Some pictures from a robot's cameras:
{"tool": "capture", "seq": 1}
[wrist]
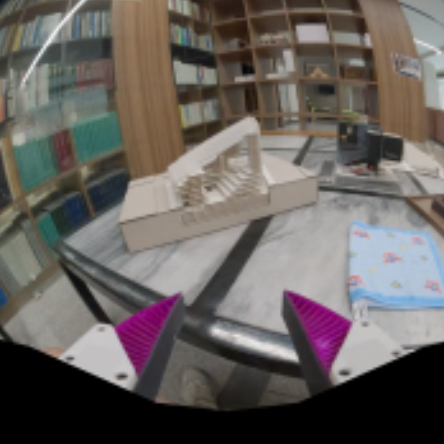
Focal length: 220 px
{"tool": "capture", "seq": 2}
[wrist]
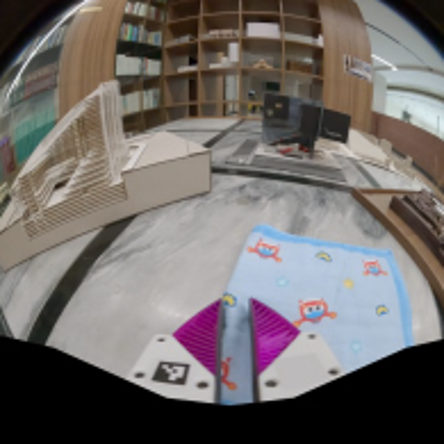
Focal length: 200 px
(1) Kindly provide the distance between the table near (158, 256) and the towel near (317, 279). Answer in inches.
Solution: 8.4 in
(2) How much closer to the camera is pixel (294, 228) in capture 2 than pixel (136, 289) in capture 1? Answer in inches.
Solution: 3.8 in
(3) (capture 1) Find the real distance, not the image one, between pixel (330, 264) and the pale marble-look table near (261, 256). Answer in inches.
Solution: 5.7 in
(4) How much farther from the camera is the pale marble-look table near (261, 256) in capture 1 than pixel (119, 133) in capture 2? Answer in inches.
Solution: 5.6 in
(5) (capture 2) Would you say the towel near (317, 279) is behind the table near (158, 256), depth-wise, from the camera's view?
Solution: no
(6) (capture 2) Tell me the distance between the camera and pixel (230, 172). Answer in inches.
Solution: 19.8 in
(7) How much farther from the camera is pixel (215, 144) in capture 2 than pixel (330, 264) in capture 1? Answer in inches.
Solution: 13.5 in
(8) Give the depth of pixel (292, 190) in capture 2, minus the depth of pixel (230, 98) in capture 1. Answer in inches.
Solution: -102.3 in
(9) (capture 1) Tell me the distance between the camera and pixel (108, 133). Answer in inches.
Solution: 55.6 in
